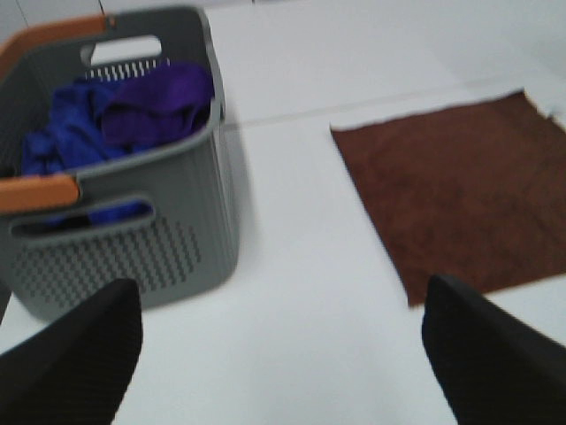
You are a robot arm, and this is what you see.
- If I'm looking through this camera, how far away is the point at (163, 105)? (in cm)
- 55.5 cm.
- Check if the point at (233, 362) is closer to camera than the point at (476, 403). Write 1 for yes and 0 for no.
- 0
- Which of the point at (559, 221) or the point at (171, 220) is the shorter distance from the camera?
- The point at (171, 220).
- Please tell me the depth of the point at (163, 128) as seen from the camera. (in cm)
- 53.8 cm.
- Report the depth value at the point at (309, 227). (in cm)
- 55.5 cm.
